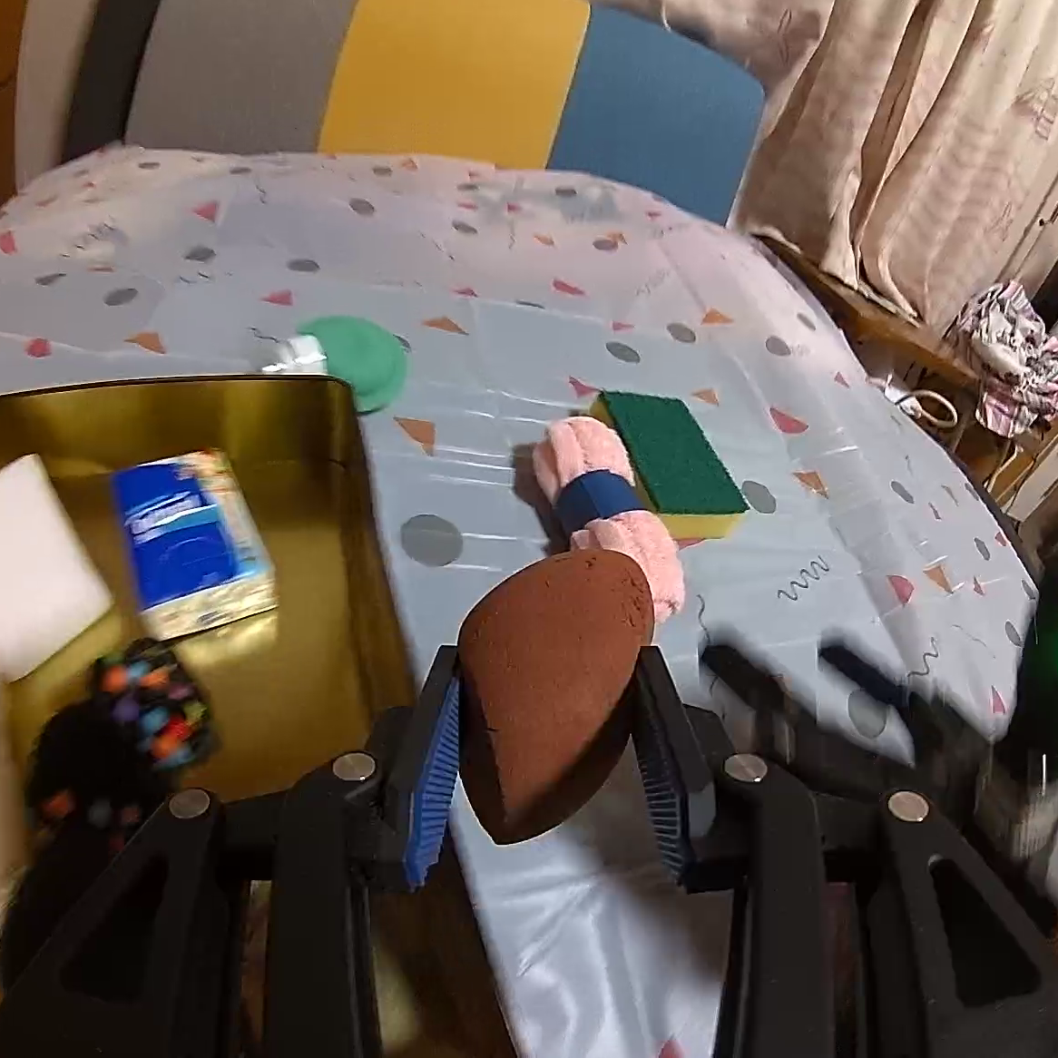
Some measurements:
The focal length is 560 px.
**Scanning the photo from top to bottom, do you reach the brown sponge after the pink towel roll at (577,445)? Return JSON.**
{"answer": "yes"}

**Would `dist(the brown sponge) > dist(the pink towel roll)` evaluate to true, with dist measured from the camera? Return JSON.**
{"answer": "no"}

